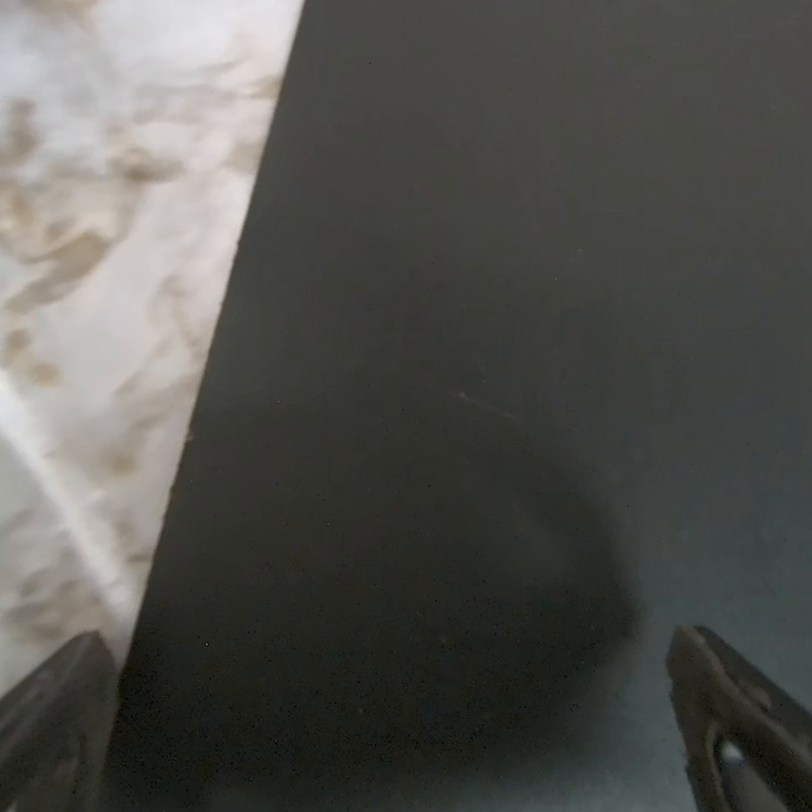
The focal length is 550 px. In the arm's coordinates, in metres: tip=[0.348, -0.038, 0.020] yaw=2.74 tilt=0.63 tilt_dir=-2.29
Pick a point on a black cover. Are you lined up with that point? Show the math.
Black cover: pixel (706, 318)
Going straight down, the gripper lands at: (380, 649)
Gap right in the image ~ 0.071 m
Gap up in the image ~ 0.061 m
Image right, in the arm's axes = (cos(yaw), sin(yaw)) = (cos(2.74), sin(2.74)) = (-0.920, 0.391)
Image up, in the arm's axes = (-sin(yaw), cos(yaw)) = (-0.391, -0.920)
Move = gap right * image right + gap up * image up = 0.071 * (-0.920, 0.391) + 0.061 * (-0.391, -0.920) = (-0.089, -0.028) m
New position = tip + move = (0.348, -0.038) + (-0.089, -0.028) = (0.259, -0.066) m
Length of the move = sqrt((-0.089)**2 + (-0.028)**2) = 0.093 m
Lined up (within 0.02 m)? 0.093 >= 0.02, so no
